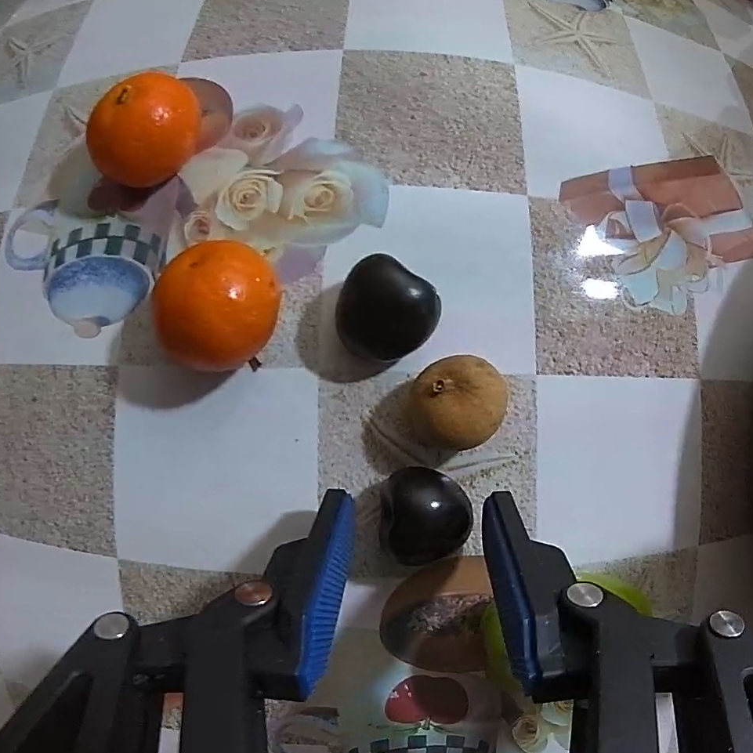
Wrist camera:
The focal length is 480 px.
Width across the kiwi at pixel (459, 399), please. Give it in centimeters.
Around 2.5 cm across.
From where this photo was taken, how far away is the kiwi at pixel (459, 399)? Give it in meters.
The depth is 0.120 m.
